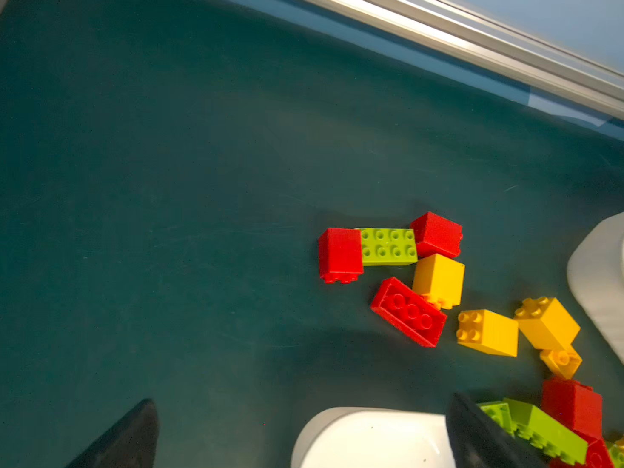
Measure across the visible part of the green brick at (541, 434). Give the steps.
Actual size ≈ 2.9 cm
Opposite edges: (533, 446), (552, 418)
Size in the image = √((552 − 533)² + (446 − 418)²) = 34 px
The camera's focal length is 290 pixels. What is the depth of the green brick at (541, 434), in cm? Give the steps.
Depth = focal length × actual size ÷ size in the image = 290 × 2.9 ÷ 34 = 24.7 cm
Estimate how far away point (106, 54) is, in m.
0.278
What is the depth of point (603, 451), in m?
0.269
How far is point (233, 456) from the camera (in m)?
0.223
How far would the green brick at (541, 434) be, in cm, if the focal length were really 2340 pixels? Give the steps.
Depth = focal length × actual size ÷ size in the image = 2340 × 2.9 ÷ 34 = 199.6 cm
